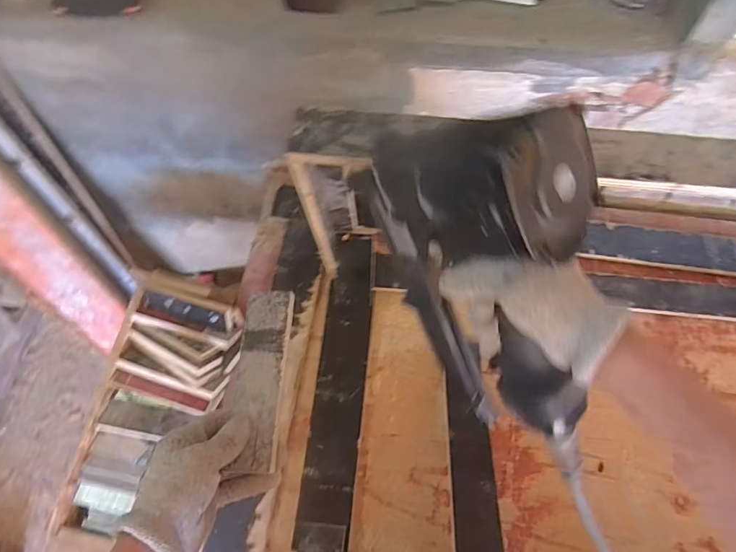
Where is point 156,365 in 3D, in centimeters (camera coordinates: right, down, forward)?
(-34.6, 14.5, 80.4)

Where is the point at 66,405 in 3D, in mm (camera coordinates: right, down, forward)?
(-899, 384, 1483)

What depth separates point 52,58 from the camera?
0.751m

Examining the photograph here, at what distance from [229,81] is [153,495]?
0.608 m

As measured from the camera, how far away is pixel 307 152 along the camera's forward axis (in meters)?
0.484

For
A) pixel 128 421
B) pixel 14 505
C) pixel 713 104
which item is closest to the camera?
pixel 713 104

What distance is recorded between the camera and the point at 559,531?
70.2 cm

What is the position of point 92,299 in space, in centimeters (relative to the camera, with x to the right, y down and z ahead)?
(-63.4, 5.0, 112.9)

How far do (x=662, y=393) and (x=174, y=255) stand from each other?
4.457ft

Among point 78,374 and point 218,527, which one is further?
point 78,374

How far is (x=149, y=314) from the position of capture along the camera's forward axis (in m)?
0.838

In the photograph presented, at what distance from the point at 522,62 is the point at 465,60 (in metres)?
0.079

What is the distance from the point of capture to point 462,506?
0.628 m

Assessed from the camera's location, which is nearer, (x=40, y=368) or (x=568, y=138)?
(x=568, y=138)

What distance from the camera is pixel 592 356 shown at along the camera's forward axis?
303 millimetres

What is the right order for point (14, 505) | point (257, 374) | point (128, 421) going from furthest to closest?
point (14, 505) > point (128, 421) > point (257, 374)

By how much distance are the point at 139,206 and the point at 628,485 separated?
45.36 inches

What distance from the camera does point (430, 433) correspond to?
759 millimetres

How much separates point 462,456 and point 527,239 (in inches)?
19.05

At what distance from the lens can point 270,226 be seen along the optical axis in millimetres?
902

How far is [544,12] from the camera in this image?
613 mm

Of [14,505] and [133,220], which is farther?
[14,505]

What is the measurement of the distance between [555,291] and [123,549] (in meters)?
0.358
